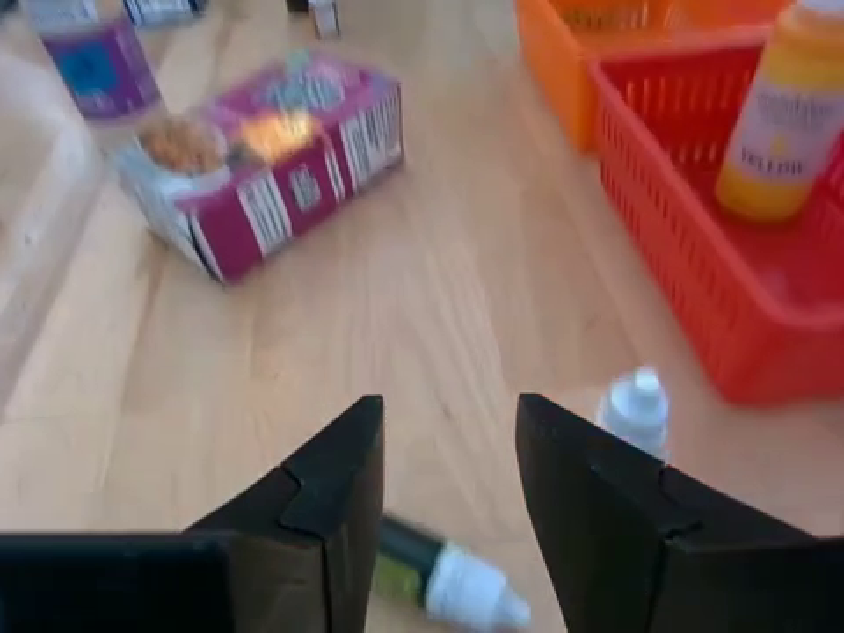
<question>Which object has less sideways clearance from the picture's left border, the tiny white-capped bottle at (633, 403) or the yellow squeeze bottle at (830, 37)?</question>
<answer>the tiny white-capped bottle</answer>
<question>Suppose a bug flipped the camera feed horizontally. Would the yellow squeeze bottle at (830, 37) then show up to the right or left of the tiny white-capped bottle at (633, 403)?</question>
<answer>left</answer>
<question>If you slide a card upward over the picture from the bottom, which of the yellow squeeze bottle at (830, 37) or the tiny white-capped bottle at (633, 403) disappears later?</question>
<answer>the yellow squeeze bottle</answer>
